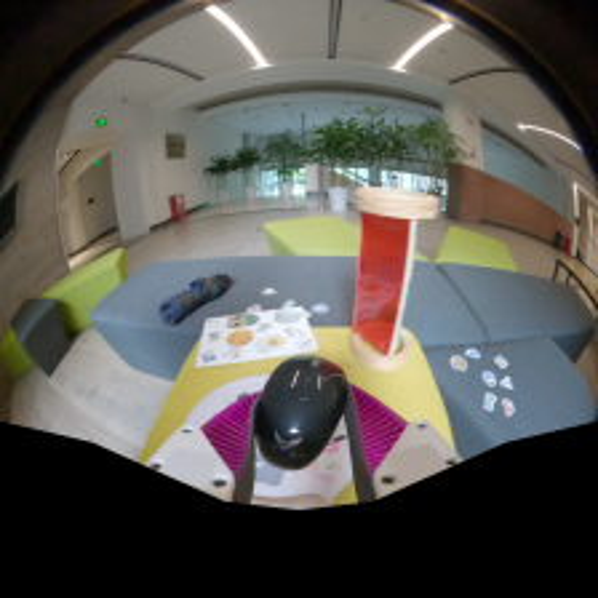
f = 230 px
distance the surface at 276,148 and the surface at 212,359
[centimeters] Approximately 626.4 centimeters.
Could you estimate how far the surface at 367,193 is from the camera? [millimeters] It's 238 millimeters away.
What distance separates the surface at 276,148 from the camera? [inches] 202.9 inches, roughly.
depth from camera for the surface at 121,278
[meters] Around 1.251 meters.
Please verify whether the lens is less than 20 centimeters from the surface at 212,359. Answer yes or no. No
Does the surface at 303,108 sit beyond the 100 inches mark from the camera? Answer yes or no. Yes
